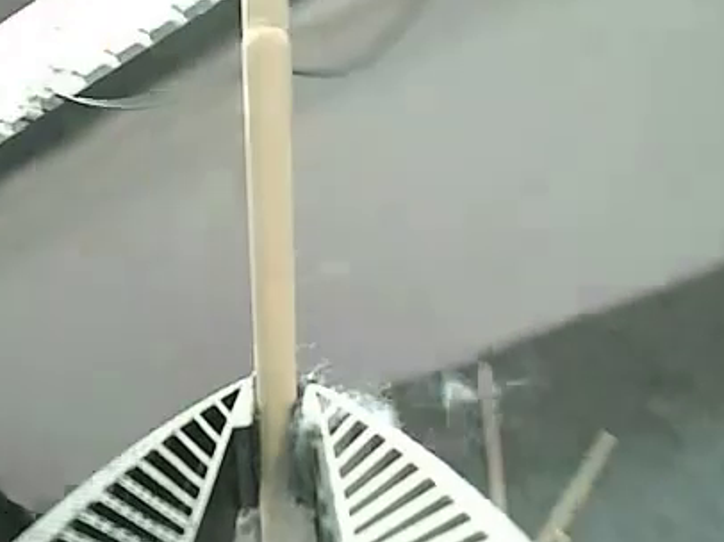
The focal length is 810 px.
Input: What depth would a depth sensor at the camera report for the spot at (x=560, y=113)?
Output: 18.2 inches
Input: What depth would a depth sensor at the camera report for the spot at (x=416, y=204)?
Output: 19.5 inches
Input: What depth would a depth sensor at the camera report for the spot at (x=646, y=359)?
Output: 21.5 inches
